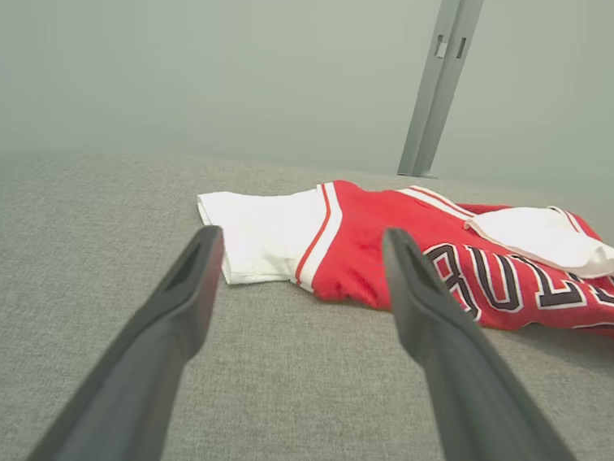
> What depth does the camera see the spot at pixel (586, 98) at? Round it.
approx. 76 cm
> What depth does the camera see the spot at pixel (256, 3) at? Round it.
approx. 63 cm
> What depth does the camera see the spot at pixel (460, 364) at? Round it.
approx. 7 cm
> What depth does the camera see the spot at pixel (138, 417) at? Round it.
approx. 6 cm
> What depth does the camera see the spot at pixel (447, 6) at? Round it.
approx. 65 cm
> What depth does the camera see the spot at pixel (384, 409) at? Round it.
approx. 21 cm
